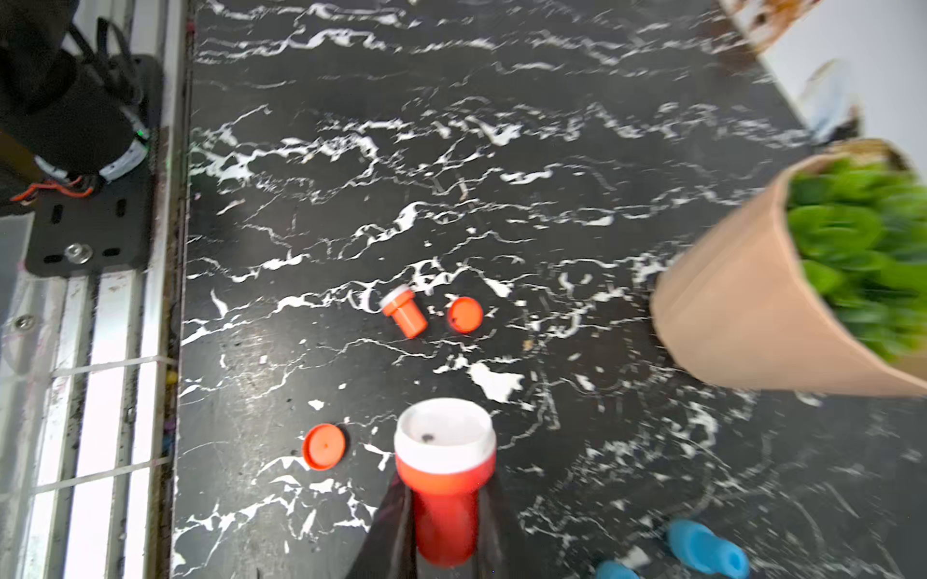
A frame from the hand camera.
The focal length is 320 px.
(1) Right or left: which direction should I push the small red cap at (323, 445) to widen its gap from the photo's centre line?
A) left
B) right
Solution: A
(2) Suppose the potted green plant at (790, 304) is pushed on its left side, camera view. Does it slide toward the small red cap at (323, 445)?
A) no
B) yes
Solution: A
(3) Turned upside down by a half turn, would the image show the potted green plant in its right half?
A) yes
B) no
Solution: B
